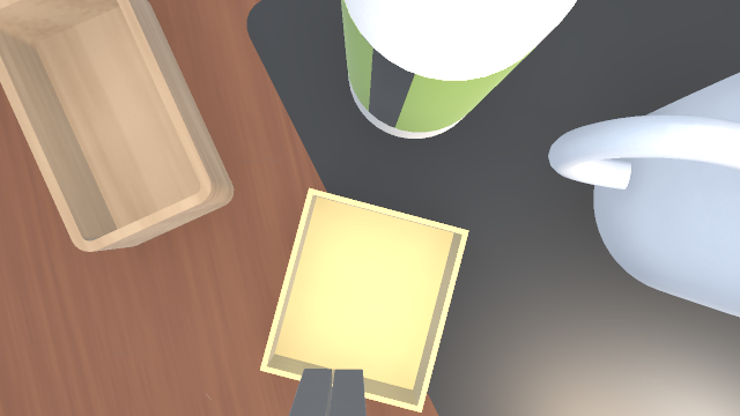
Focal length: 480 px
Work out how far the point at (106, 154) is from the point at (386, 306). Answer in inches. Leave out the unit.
4.9
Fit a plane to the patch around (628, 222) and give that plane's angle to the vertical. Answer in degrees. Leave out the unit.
3
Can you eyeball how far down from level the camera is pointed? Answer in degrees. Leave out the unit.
88
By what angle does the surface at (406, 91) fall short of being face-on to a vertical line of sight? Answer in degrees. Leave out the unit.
90
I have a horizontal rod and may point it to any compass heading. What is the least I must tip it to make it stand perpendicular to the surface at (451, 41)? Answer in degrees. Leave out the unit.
27
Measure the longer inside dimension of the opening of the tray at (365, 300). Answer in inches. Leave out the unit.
2.5
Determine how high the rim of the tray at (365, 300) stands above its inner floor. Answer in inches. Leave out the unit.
0.6
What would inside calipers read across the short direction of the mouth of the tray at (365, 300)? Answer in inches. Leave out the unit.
2.2
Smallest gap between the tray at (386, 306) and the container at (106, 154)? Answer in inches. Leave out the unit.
1.2
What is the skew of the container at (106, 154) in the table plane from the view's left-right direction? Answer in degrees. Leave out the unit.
65
